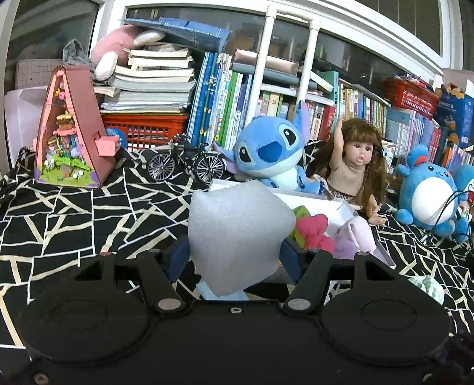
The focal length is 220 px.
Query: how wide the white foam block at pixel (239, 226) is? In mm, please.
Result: approximately 66 mm
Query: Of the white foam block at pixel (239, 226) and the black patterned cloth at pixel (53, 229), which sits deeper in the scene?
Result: the black patterned cloth
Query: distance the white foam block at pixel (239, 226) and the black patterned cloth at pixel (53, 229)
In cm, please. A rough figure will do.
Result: approximately 31 cm
